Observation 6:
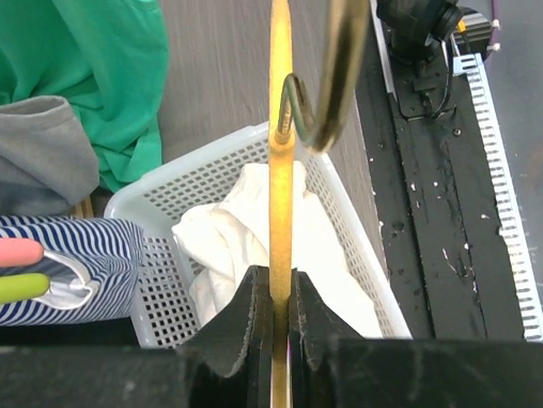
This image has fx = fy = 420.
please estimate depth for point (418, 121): The camera sees point (418, 121) at a depth of 54.8 cm.
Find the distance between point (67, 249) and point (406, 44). Measured point to point, point (67, 249) and point (406, 44) are 43.7 cm apart.
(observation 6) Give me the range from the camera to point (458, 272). Point (458, 272) is at a depth of 50.2 cm.
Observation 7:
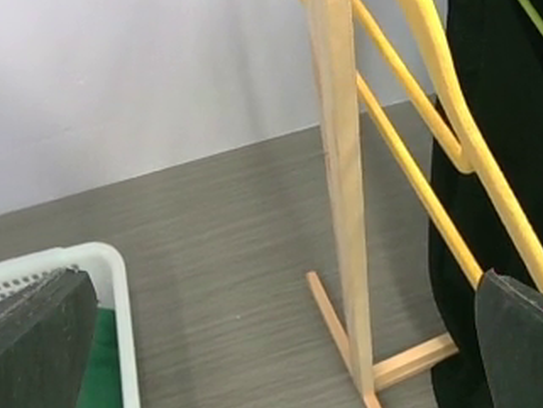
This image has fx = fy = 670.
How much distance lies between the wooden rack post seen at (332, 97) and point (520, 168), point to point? The distance from the wooden rack post seen at (332, 97) to point (520, 168) is 15.5 cm.
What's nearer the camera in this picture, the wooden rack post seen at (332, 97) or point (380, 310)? Between the wooden rack post seen at (332, 97) and point (380, 310), the one that comes first in depth is the wooden rack post seen at (332, 97).
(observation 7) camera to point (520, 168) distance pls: The picture puts point (520, 168) at a depth of 38.4 cm.
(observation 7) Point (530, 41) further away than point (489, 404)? no
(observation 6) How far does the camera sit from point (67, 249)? Point (67, 249) appears at a camera distance of 30.0 cm.
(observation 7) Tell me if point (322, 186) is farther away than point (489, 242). yes
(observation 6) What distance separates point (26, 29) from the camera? The camera's distance to point (26, 29) comes out to 45.4 cm.
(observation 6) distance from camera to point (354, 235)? The camera's distance to point (354, 235) comes out to 43.7 cm.
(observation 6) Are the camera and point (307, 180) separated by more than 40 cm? yes
